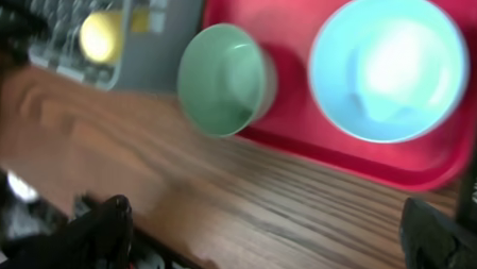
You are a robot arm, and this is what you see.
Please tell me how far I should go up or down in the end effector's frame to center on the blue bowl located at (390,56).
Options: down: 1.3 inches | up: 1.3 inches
down: 1.3 inches
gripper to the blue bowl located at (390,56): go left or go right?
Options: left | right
right
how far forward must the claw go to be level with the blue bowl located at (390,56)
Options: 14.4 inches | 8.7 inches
8.7 inches
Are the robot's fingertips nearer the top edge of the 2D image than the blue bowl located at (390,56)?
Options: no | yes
no
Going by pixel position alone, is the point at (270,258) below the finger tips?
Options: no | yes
yes
